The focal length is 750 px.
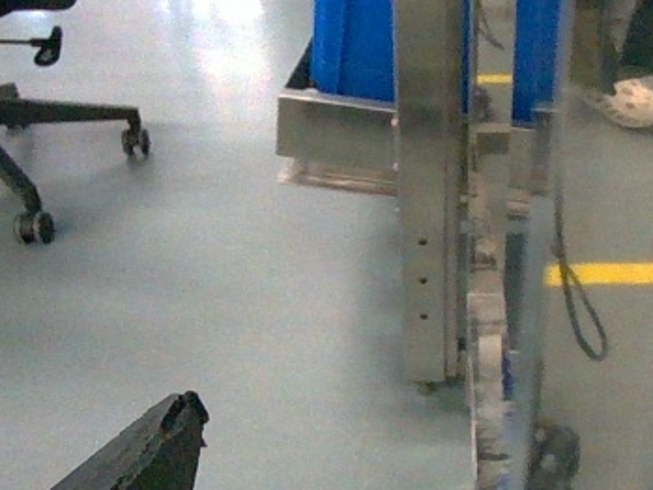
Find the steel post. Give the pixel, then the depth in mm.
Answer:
(457,154), 755 mm

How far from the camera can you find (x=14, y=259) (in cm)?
131.0

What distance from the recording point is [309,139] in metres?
0.832

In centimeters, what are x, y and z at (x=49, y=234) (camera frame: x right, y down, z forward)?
(-46.6, -1.7, 135.4)

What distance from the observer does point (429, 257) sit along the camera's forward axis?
813 mm

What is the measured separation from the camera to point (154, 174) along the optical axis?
155.8cm

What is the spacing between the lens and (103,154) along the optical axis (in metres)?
1.668

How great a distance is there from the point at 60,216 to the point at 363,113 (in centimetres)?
81.9

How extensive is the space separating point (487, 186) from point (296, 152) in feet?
0.770

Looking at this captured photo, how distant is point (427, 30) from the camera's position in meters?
0.690

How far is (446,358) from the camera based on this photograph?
0.894 m

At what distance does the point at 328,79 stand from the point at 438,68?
0.176 m

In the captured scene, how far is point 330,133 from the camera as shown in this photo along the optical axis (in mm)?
825

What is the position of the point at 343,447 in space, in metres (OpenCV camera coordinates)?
(0.021, 0.237, 0.879)
